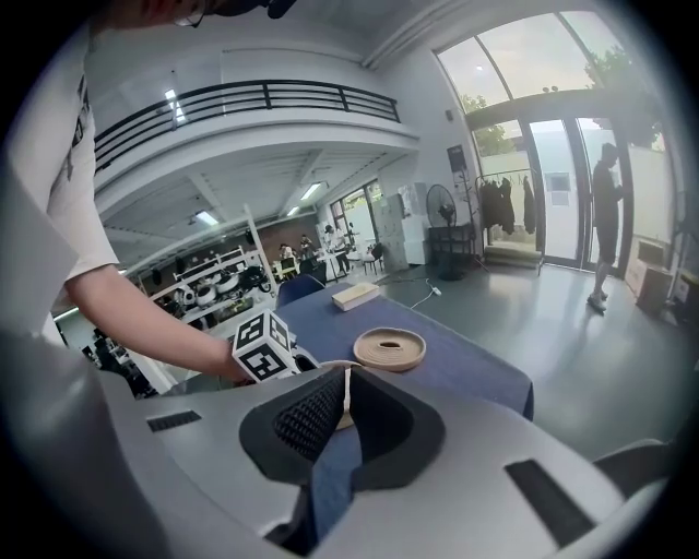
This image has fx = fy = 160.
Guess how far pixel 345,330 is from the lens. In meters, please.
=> 0.690 meters from the camera.
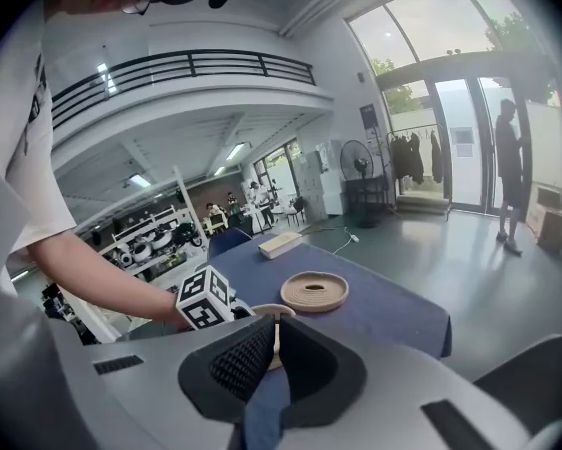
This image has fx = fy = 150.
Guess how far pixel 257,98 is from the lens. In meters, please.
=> 2.090 meters from the camera.
